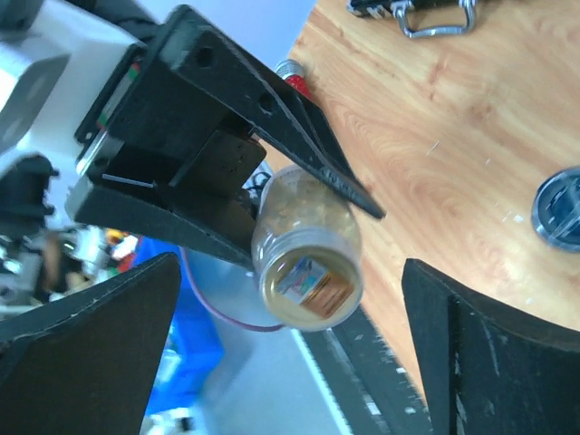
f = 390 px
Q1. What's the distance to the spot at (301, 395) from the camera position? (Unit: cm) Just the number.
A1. 57.0

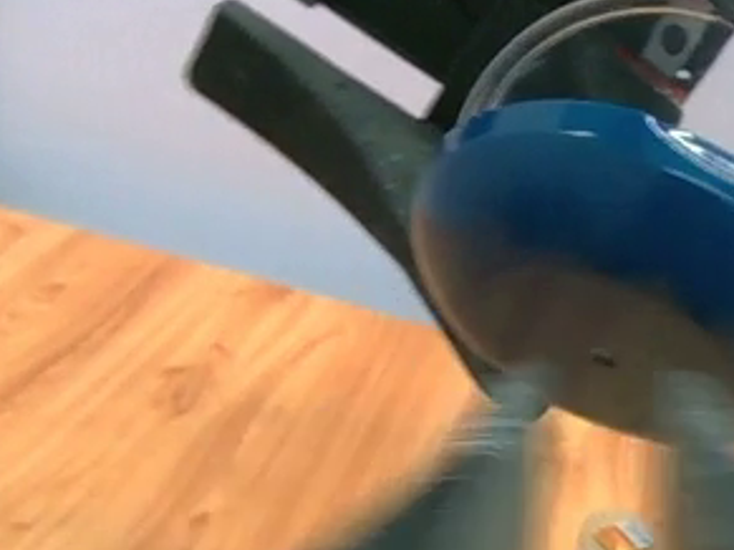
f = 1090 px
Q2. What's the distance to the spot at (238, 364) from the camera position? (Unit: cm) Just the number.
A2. 74.0

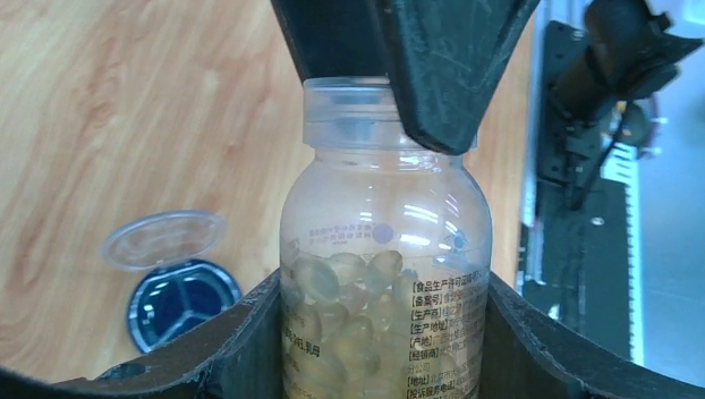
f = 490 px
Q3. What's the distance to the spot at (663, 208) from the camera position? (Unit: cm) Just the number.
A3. 48.4

